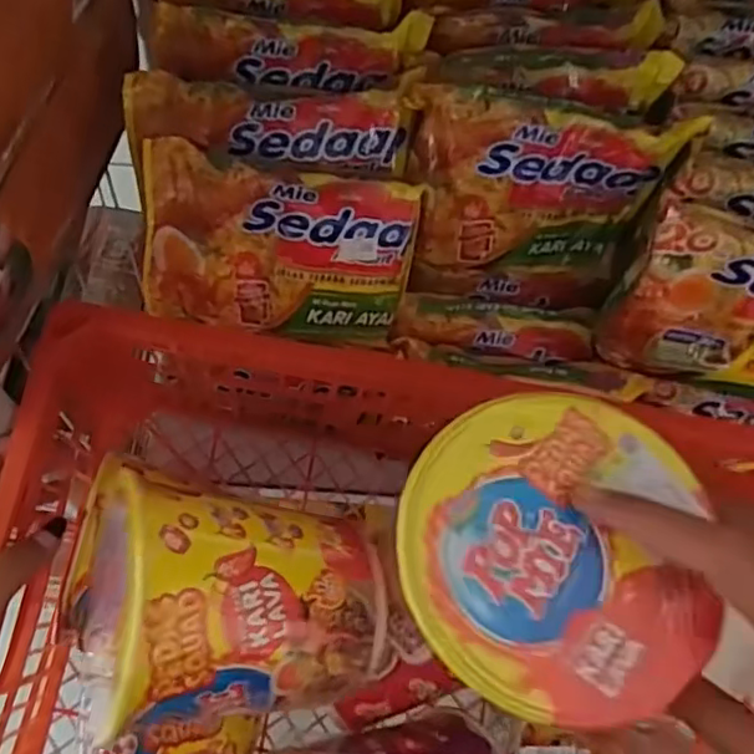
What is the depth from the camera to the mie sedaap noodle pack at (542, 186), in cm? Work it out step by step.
Edge pixels: (415, 96), (711, 122)
Real size across the view ≈ 16.9 cm
Apparent size = √((711 - 415)² + (122 - 96)²) = 297 px
Focal length ≈ 710 px
Distance = focal length · real size / apparent size = 710 · 16.9 / 297 = 40.4 cm
